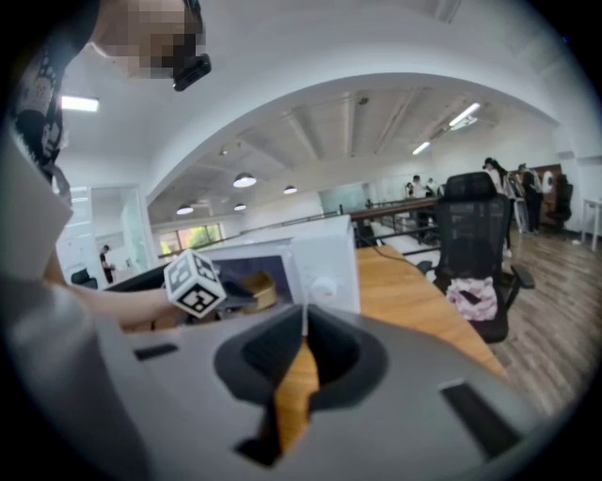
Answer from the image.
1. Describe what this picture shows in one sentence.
A fisheye view over dark gripper jaws shows a person reaching toward a white box on a wooden table, with an office chair and other people in a large white room behind.
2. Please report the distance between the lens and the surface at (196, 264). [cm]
19.2
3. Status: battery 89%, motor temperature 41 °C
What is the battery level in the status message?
The battery level is 89%.
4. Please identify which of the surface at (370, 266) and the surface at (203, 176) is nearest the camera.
surface at (370, 266)
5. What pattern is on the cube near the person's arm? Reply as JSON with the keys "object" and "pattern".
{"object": "cube", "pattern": "black and white square markers"}
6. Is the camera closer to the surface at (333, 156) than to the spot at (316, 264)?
No.
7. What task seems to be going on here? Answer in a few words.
Handling a tan object at a white box
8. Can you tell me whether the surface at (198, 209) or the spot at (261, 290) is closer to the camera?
spot at (261, 290)
